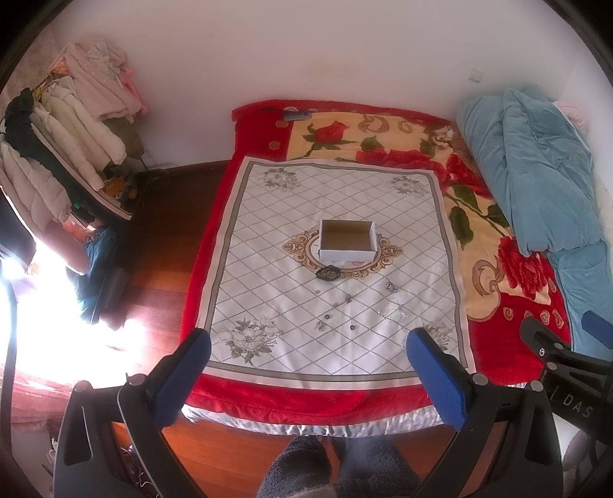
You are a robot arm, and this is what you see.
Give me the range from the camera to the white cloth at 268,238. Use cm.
approximately 80.3 cm

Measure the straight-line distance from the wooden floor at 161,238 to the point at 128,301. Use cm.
approximately 50.1 cm

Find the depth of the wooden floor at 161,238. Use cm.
approximately 139.7 cm

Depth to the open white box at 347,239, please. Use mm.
approximately 797 mm

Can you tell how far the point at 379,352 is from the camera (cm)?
approximately 60.7 cm

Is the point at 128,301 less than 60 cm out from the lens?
no

